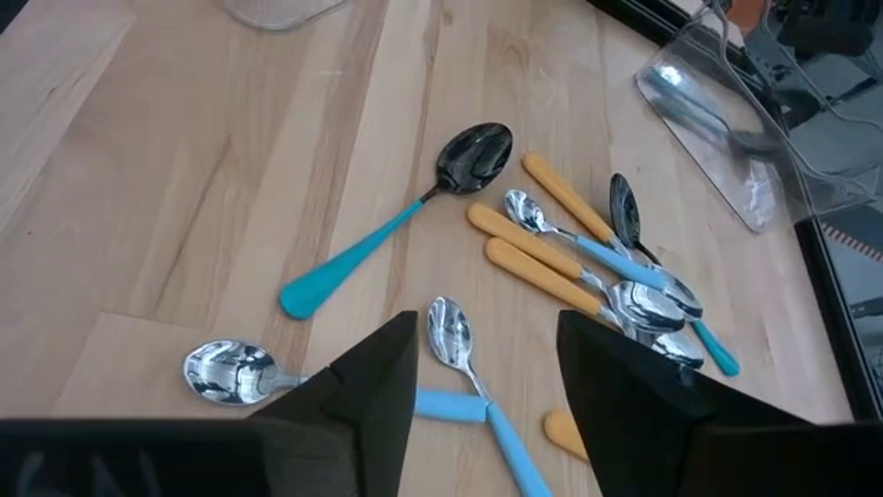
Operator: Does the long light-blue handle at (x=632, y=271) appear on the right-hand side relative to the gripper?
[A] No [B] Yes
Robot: [B] Yes
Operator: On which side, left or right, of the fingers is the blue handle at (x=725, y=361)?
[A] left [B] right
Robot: [B] right
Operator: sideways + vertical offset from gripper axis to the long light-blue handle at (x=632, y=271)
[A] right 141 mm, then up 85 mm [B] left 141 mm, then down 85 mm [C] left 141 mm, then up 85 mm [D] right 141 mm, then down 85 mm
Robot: [D] right 141 mm, then down 85 mm
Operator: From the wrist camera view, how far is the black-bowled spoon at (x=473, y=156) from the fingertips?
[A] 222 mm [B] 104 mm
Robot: [A] 222 mm
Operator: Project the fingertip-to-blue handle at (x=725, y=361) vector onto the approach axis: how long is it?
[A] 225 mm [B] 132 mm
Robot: [A] 225 mm
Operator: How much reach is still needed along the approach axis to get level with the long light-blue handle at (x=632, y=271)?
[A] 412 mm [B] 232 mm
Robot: [B] 232 mm
